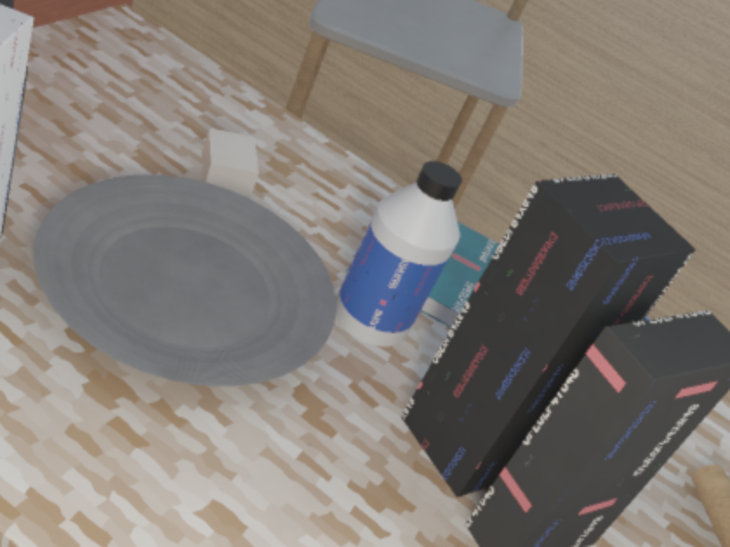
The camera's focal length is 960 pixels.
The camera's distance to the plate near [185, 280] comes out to 719 mm.
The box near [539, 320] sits 580 mm from the camera.
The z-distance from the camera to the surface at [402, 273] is 702 mm.
